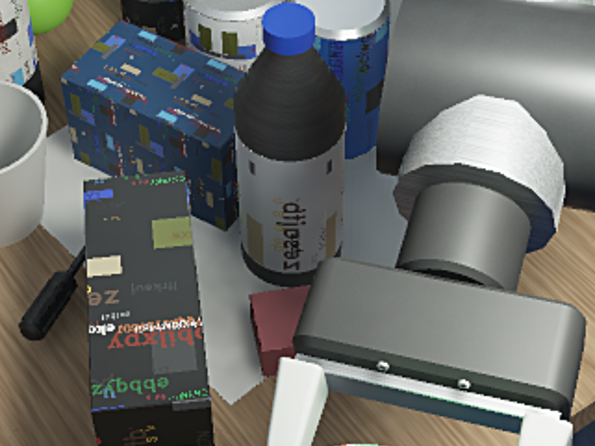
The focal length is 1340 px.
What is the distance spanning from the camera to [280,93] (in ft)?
2.493

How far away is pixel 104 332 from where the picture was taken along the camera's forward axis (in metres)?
0.737

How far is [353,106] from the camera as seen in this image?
904 millimetres

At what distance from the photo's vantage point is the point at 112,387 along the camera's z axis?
71.4 cm

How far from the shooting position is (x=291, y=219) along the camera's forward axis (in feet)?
2.705

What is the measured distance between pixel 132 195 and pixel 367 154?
0.214 metres

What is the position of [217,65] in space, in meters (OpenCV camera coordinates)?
(-0.053, -0.105, 0.893)

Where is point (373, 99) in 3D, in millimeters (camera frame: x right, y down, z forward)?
(51, -84, 910)

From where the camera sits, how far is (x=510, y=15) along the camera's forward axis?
62.7 cm

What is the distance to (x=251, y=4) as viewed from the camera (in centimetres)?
89.1

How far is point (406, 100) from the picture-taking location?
2.044 feet

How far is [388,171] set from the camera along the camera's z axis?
0.657 metres

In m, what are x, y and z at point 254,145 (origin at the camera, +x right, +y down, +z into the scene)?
(-0.025, -0.045, 0.784)
